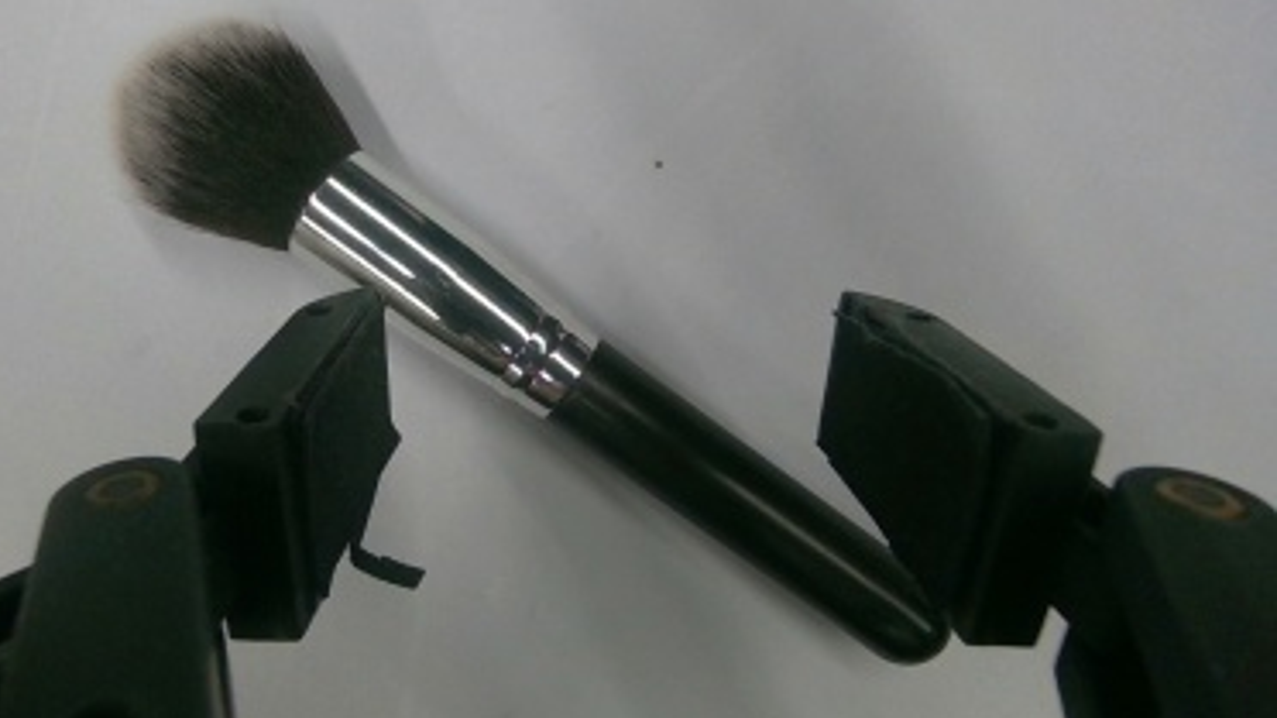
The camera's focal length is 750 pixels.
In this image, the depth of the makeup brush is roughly 10.8 cm.
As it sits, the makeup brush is 2.6 cm tall.
